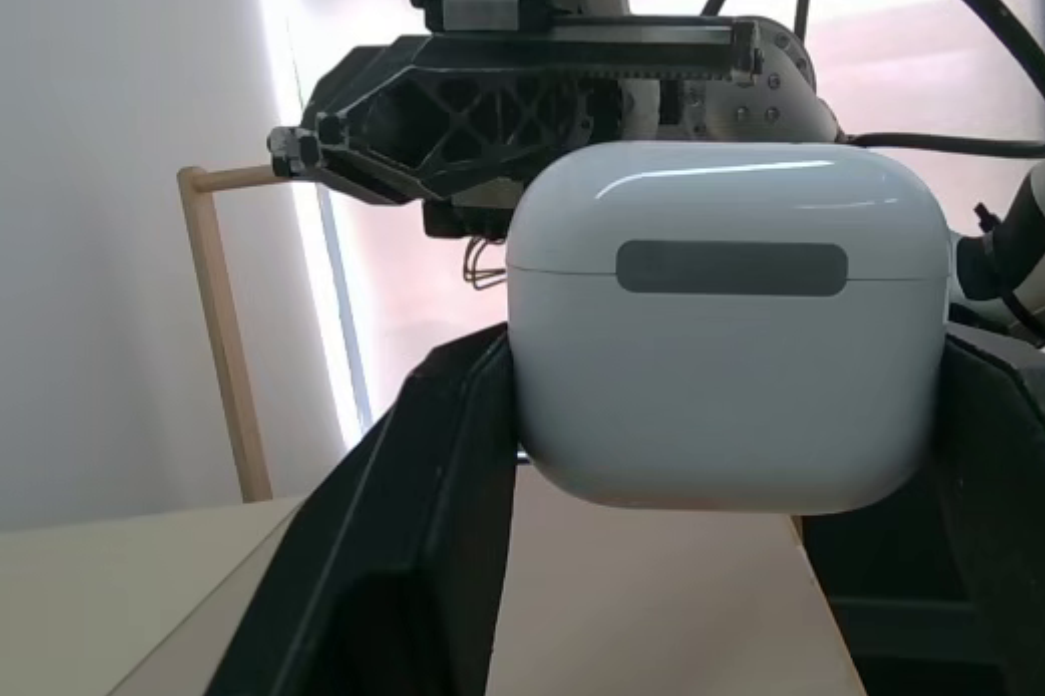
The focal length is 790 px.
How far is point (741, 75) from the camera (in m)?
0.156
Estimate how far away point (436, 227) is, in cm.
17.6
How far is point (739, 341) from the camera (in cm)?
8.7
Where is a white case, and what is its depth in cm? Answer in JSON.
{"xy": [729, 305], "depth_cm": 8.7}
